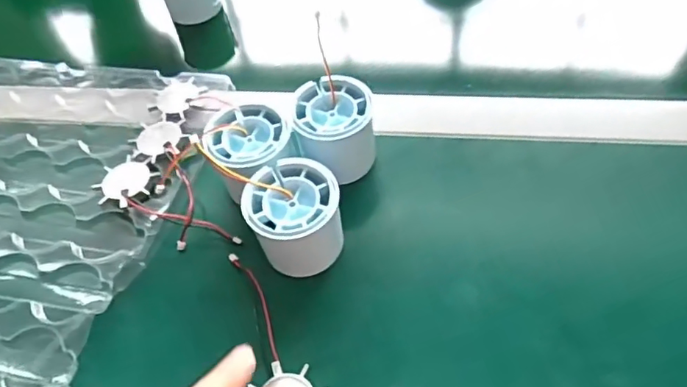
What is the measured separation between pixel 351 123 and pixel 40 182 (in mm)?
230

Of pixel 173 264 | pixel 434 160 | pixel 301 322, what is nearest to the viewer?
pixel 301 322

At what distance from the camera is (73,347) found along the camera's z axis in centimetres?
30.3

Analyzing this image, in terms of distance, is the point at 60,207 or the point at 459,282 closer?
the point at 459,282

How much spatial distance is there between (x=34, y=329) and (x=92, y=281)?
40 mm

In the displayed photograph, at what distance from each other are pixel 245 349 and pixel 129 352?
0.107 meters

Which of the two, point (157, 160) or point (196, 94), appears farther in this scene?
point (196, 94)

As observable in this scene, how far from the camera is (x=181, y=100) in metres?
0.418

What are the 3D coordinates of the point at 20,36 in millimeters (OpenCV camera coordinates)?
(-637, -310, 1071)

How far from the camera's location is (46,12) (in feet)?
3.507

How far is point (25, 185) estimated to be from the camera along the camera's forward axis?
15.29 inches

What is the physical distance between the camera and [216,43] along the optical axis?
0.528 meters

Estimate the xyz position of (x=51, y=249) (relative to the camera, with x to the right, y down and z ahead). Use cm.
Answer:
(-19.0, 3.7, 35.3)

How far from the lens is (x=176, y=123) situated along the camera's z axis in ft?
1.323

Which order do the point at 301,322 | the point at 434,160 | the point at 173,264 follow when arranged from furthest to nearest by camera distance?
the point at 434,160
the point at 173,264
the point at 301,322

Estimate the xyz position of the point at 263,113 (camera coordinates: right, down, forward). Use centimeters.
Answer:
(-5.3, -5.3, 35.7)

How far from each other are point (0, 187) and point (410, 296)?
30.2 cm

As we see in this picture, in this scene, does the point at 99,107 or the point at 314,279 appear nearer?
the point at 314,279

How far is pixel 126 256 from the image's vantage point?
1.116ft

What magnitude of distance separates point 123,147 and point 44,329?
145 mm

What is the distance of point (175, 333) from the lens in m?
0.344

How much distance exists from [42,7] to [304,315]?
40.41 inches

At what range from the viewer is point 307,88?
0.362 meters
